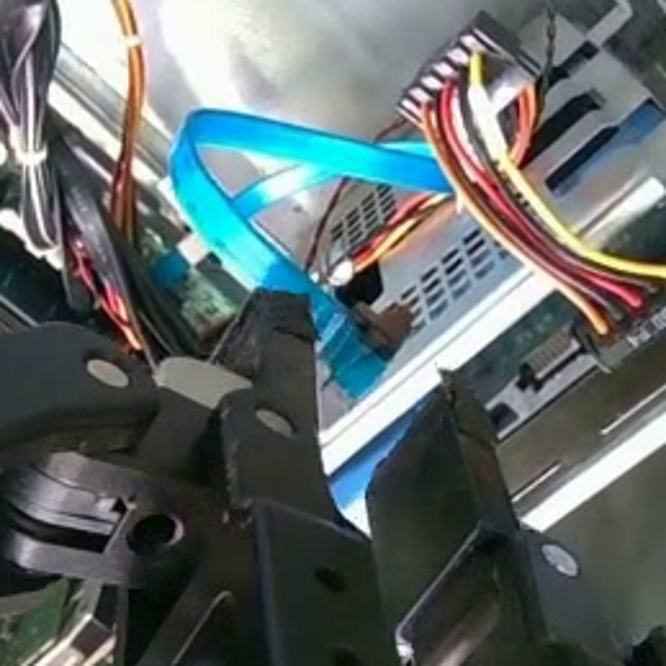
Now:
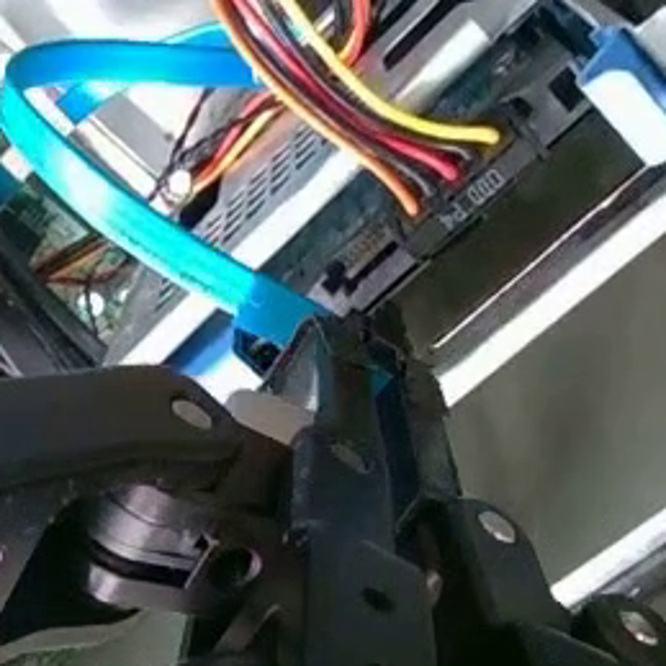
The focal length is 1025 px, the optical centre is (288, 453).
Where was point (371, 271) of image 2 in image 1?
[557, 372]
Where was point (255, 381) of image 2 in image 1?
hidden
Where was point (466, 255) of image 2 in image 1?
[641, 364]
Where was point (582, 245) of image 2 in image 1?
out of view
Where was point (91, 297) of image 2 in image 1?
hidden
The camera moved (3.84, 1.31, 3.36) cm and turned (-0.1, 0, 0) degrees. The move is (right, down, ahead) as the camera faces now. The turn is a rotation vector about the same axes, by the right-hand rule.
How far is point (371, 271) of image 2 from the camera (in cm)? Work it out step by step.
Same point in image 1: (557, 372)
Lens distortion: small
Corrected for the turn = (557, 372) rotated by (0.1, 0, 0) degrees = (557, 370)
Disparity in x = 557 − 371 = 186 px
Pixels from centre = 557 − 288 = 269 px
Depth = (focal length × move right − pixels from centre × move ahead) ÷ disparity = (1025 × 3.84 − 269 × 3.36) ÷ 186 = (3936 − 903.84) ÷ 186 = 3032.16 ÷ 186 = 16.3 cm
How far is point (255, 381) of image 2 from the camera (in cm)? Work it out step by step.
Same point in image 1: hidden, so can't triangulate
Depth ≈ 17.0 cm
